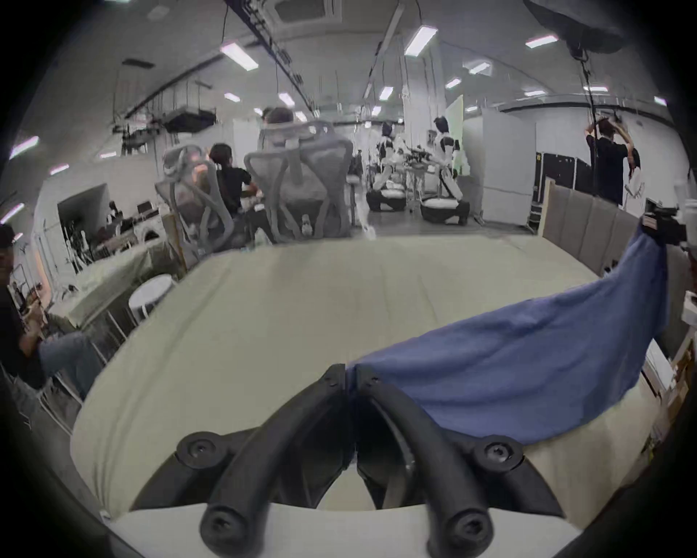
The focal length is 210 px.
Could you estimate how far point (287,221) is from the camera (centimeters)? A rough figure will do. Depth: 103 cm.
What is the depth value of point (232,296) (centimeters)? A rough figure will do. Approximately 60 cm.
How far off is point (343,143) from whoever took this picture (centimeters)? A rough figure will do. Somewhere near 79 cm.
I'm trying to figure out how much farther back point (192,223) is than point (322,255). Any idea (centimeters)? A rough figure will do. About 24 cm further away.
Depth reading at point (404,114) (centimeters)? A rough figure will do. 436 cm.
